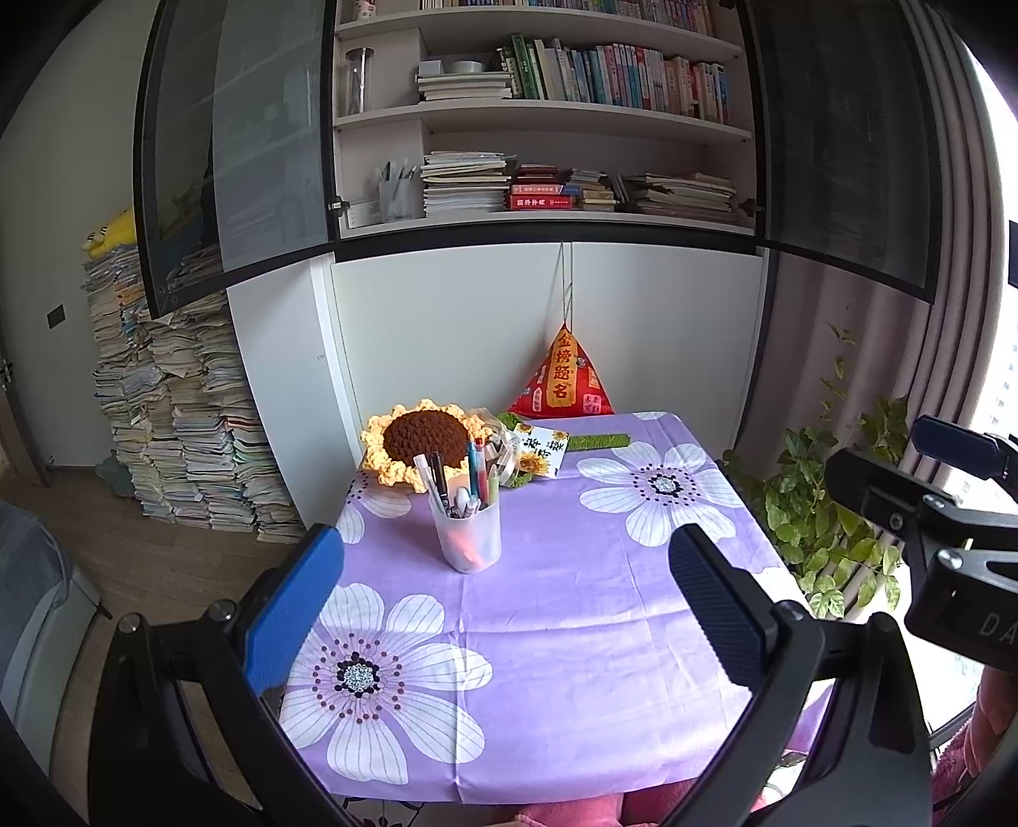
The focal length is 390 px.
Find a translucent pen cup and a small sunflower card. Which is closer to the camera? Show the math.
Translucent pen cup: at (471, 541), depth ~ 40.1 cm
Small sunflower card: at (542, 455), depth ~ 58.7 cm
Compare the depths: 40.1 < 58.7
Closer to the camera: translucent pen cup
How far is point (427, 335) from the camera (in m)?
0.834
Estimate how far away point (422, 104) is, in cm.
61.0
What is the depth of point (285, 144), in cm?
54.5
